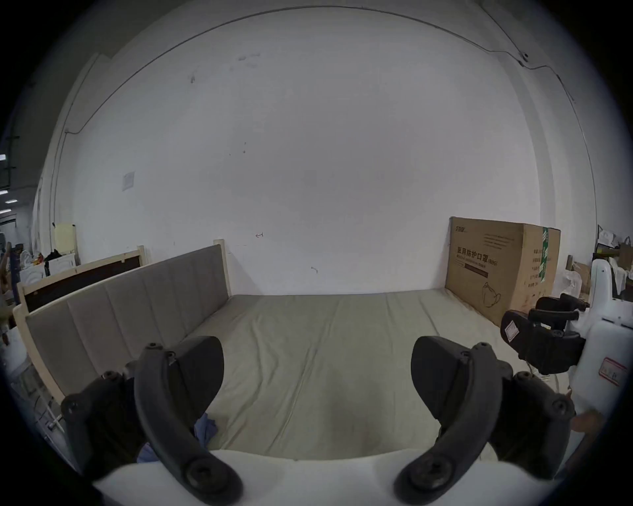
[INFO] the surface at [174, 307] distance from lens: 62.6 centimeters.
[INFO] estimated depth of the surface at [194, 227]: 110.5 centimeters.
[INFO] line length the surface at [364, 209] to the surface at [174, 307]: 110.4 centimeters.
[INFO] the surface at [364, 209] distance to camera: 106.7 centimeters.
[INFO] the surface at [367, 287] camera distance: 115.6 centimeters.
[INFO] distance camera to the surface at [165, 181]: 103.6 centimeters.
